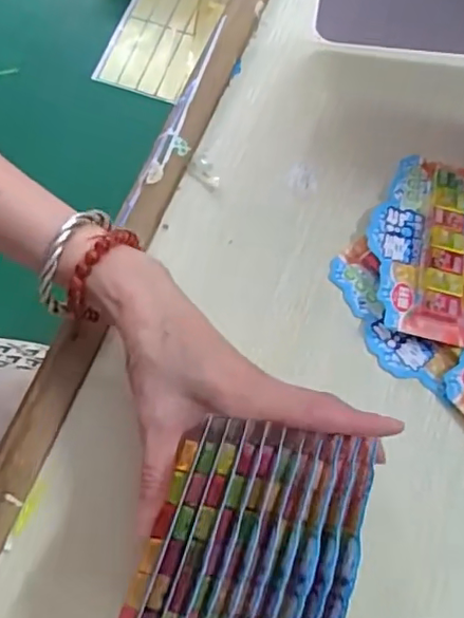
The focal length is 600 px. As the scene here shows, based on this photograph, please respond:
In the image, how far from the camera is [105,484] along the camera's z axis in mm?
386

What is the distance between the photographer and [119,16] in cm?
129.6

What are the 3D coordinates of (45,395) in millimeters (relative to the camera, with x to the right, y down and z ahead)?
(-111, 52, 380)

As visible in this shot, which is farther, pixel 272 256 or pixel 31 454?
pixel 272 256

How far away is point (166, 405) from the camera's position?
1.028 feet

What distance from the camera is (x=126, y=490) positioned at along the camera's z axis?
387mm

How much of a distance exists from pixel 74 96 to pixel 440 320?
3.571 feet

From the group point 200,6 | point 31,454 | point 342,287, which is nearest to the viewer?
point 31,454

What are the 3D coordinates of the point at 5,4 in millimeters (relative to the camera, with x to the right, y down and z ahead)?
(-497, -677, 1376)

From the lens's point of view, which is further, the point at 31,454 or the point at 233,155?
the point at 233,155

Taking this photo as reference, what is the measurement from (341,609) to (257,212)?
0.260 meters

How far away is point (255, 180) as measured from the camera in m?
0.438

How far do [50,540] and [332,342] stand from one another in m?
0.210

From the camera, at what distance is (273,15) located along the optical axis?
0.483 metres

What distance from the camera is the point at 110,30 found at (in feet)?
4.208

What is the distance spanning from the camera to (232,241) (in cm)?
42.7

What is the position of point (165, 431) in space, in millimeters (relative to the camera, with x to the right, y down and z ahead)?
(-33, 63, 314)

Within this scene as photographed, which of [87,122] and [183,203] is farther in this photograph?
[87,122]

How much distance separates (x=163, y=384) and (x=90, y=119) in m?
1.091

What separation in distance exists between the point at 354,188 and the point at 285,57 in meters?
0.127

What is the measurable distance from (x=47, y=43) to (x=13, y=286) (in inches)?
36.19

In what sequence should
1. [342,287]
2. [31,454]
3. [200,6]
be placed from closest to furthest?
[31,454] → [342,287] → [200,6]

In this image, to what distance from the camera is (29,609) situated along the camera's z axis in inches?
14.07
